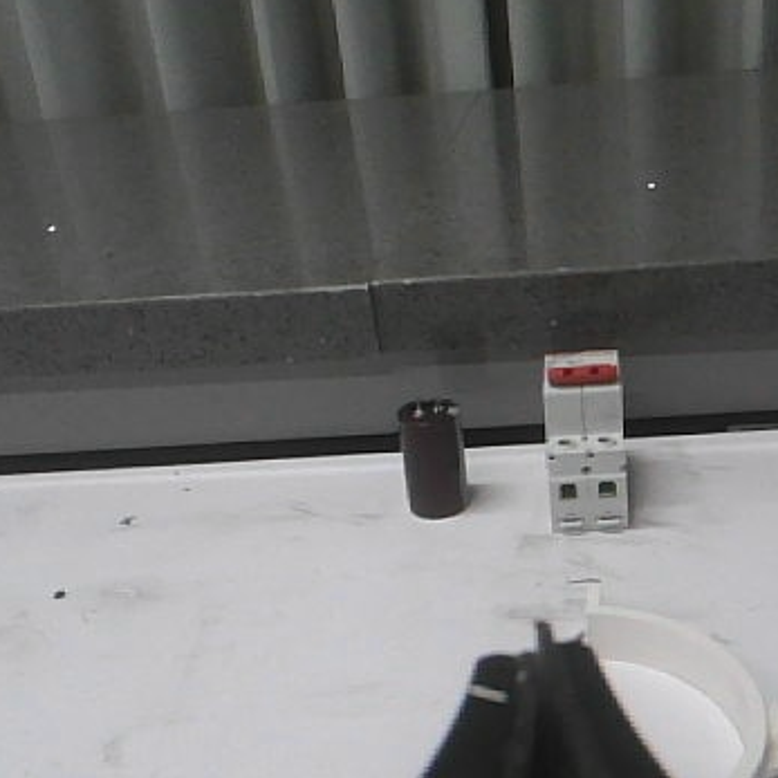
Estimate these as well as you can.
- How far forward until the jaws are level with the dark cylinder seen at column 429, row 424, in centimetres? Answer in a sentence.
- Moving straight along its axis, the tool tip reaches the level of the dark cylinder seen at column 429, row 424 after 37.6 centimetres.
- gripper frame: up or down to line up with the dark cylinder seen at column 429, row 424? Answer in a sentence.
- To aim directly at the dark cylinder seen at column 429, row 424, the end effector must shift, in its own frame, down.
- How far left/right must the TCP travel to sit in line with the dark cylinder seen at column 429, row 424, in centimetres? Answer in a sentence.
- The left/right gap between the gripper fingers and the dark cylinder seen at column 429, row 424 measures 4.7 centimetres left.
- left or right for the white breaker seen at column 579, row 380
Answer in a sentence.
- From the hand's current position, the white breaker seen at column 579, row 380 is to the right.
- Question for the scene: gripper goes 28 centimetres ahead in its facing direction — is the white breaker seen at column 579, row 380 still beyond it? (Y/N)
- Y
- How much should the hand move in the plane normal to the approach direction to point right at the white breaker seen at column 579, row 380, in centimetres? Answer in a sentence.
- To line the gripper up with the white breaker seen at column 579, row 380 in its own frame, it should move 2.1 centimetres right and 7.9 centimetres down.
